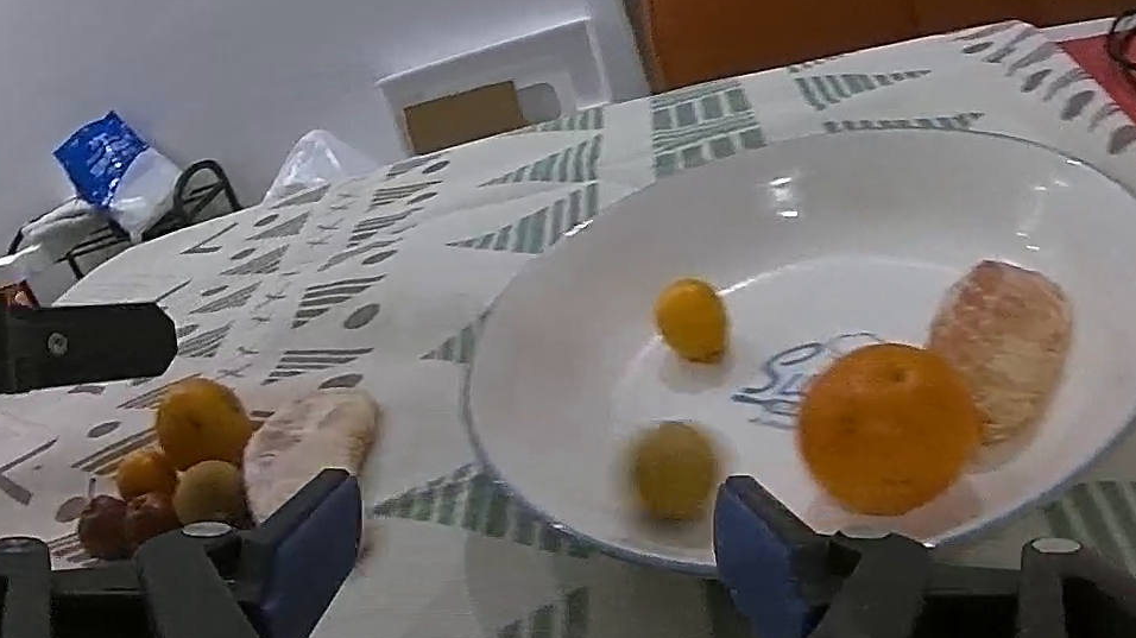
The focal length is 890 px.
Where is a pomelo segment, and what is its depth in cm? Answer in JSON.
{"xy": [999, 348], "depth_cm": 21.4}
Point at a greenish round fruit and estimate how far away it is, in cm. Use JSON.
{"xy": [674, 469], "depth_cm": 22.2}
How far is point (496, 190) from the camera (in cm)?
47.9
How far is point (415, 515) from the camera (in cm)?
26.9
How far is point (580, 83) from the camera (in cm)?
176.8
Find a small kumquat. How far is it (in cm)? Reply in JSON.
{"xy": [693, 317], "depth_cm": 27.6}
